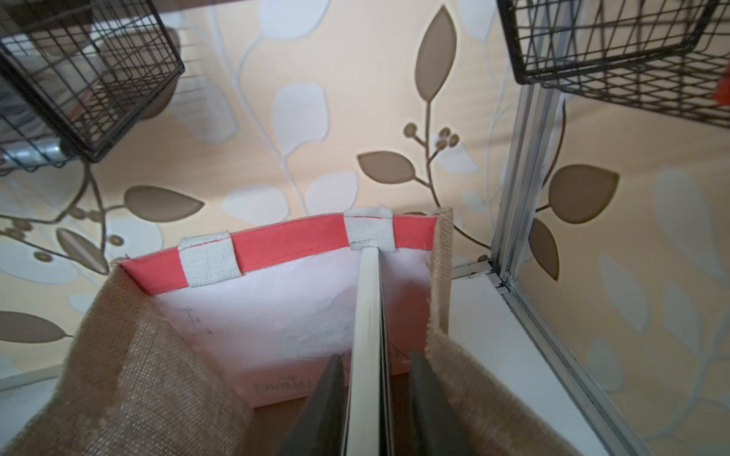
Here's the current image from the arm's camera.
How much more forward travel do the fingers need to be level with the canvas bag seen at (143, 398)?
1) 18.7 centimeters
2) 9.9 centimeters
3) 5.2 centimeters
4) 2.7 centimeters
3
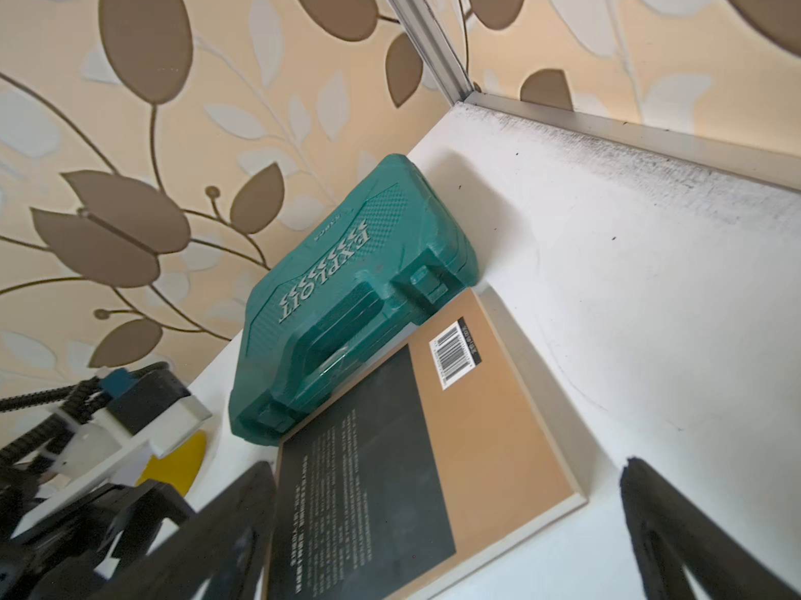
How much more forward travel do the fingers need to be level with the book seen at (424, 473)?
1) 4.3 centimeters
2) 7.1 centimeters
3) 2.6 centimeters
2
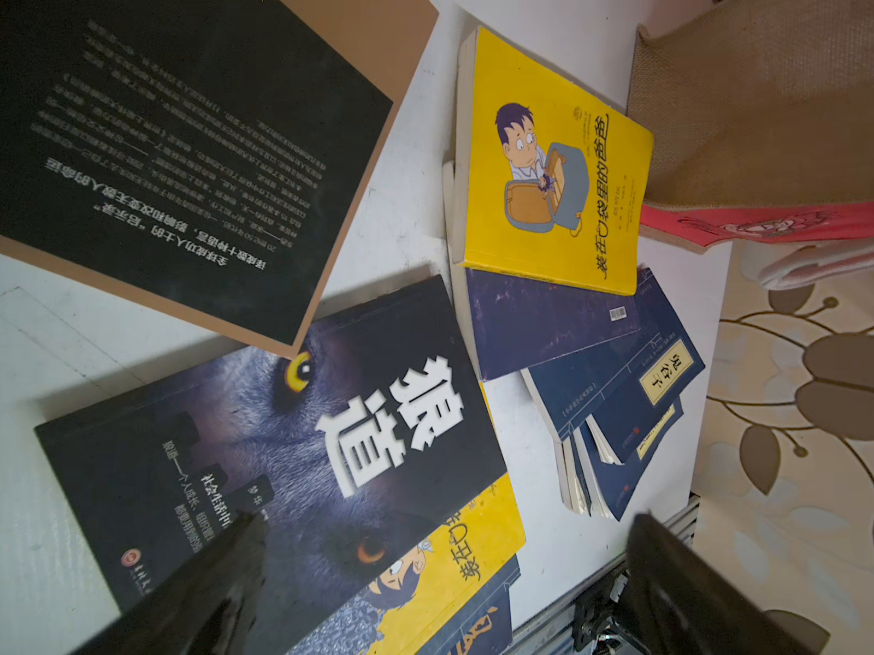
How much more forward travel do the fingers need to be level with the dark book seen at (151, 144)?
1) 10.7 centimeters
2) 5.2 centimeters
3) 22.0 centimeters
1
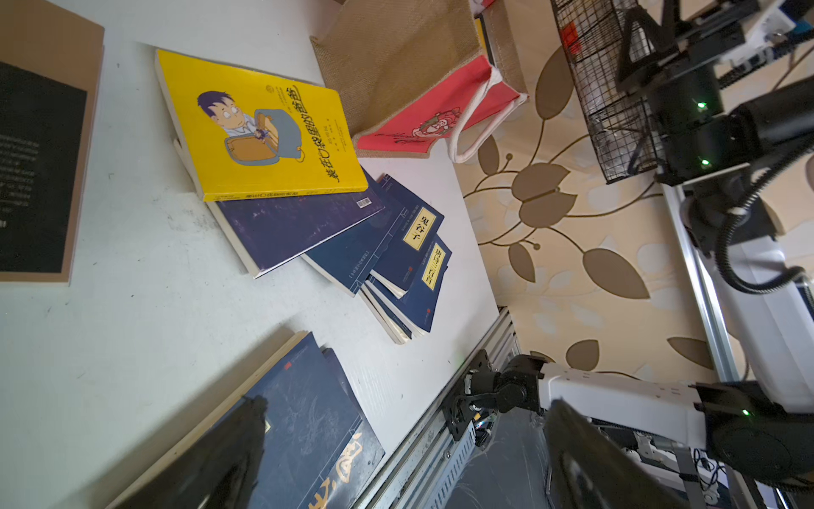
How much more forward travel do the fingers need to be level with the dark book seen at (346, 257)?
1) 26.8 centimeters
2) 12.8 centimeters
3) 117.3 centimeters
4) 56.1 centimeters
1
